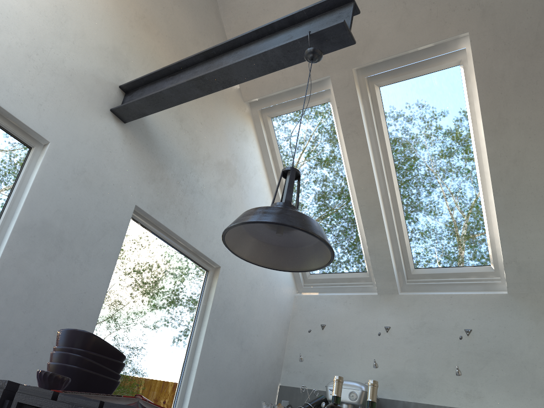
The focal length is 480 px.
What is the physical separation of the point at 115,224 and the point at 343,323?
2319 millimetres

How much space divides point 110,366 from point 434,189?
3245 mm

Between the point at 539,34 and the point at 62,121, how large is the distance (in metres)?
2.94

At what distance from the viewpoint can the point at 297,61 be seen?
2466 mm

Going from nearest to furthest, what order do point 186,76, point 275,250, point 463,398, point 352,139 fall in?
point 275,250, point 186,76, point 463,398, point 352,139

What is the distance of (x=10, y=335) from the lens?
2.25 meters

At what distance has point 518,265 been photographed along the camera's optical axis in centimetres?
374

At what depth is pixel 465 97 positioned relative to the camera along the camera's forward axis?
12.3 ft

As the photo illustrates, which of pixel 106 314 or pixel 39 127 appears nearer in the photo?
pixel 39 127

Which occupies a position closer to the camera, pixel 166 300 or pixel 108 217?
pixel 108 217

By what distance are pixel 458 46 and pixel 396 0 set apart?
522 mm

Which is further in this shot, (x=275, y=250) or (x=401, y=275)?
(x=401, y=275)

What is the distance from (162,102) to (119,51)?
60cm

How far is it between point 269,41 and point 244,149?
1.79 m

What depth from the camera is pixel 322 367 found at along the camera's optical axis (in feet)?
13.8

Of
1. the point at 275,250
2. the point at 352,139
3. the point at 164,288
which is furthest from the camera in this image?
the point at 352,139

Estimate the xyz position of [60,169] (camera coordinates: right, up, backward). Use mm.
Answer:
(-1198, 203, -2653)

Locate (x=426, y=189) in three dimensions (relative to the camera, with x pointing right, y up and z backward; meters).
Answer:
(1.21, 0.10, -4.06)

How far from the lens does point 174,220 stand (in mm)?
3414

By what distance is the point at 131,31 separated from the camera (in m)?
3.31

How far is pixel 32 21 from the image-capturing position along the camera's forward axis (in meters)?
2.64

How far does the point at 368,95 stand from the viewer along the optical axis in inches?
157

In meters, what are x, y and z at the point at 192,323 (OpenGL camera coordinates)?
(-0.60, -0.90, -3.53)
